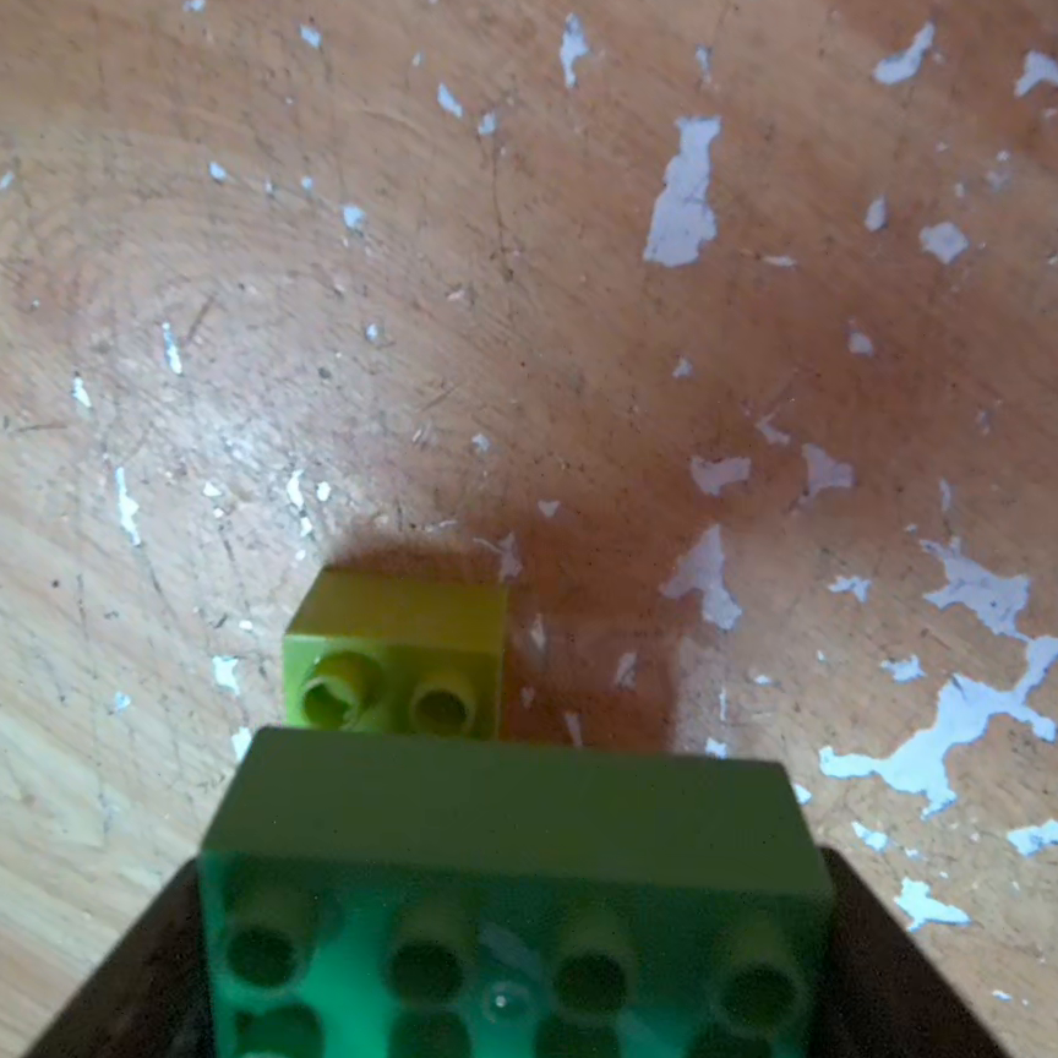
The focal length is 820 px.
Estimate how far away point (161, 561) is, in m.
0.140
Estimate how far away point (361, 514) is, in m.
0.135
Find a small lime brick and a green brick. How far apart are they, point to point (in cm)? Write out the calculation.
Small lime brick: at (394, 653), depth ≈ 11.9 cm
Green brick: at (508, 843), depth ≈ 8.2 cm
Difference in the image plane ≈ 1.9 cm
Depth difference = 11.9 − 8.2 = 3.7 cm
Distance = √(difference in the image plane² + depth difference²) = √(1.9² + 3.7²) = 4.2 cm
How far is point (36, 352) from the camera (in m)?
0.132
